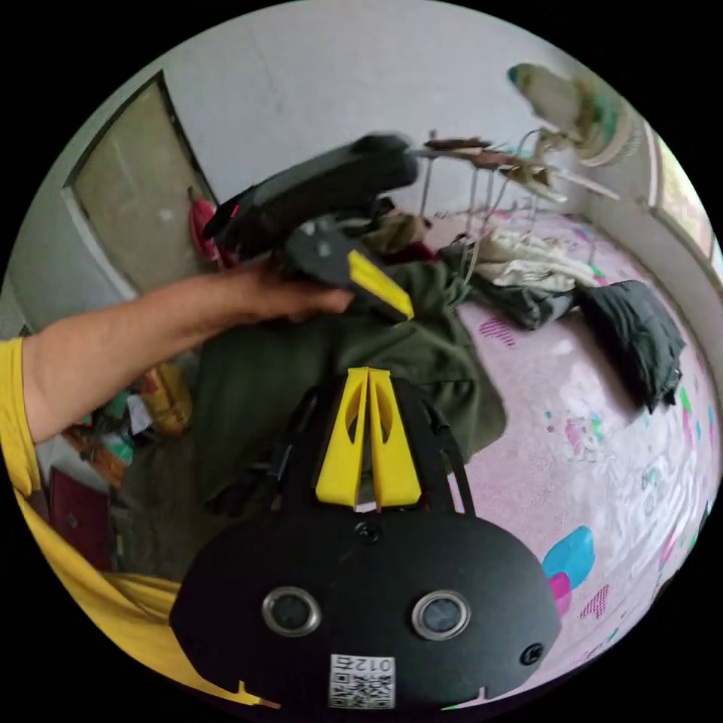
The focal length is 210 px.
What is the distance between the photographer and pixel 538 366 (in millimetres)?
326

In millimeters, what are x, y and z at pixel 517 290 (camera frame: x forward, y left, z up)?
(361, -326, 167)

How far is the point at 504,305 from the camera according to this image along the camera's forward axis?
1.273 feet

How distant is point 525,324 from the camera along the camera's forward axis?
36.2 cm

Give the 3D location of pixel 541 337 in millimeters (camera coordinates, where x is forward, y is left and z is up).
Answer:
(357, -385, 68)

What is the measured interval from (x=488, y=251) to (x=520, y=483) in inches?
18.87

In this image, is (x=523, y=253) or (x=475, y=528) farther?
(x=523, y=253)

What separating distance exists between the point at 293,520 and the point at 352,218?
1.708ft

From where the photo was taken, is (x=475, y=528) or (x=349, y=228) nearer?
(x=475, y=528)

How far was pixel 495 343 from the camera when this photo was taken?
1.222 feet

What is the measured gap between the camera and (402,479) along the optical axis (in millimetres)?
63

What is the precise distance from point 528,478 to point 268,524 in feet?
1.16

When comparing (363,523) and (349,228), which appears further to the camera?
(349,228)

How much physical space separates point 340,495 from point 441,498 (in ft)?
0.10

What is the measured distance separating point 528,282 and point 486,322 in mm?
138

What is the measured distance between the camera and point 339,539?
0.04 m

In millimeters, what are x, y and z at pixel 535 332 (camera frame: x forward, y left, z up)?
(365, -374, 79)

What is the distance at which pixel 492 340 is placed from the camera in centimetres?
37.8

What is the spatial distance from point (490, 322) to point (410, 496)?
45.3 cm

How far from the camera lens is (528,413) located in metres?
0.29

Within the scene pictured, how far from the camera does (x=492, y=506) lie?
0.741 ft
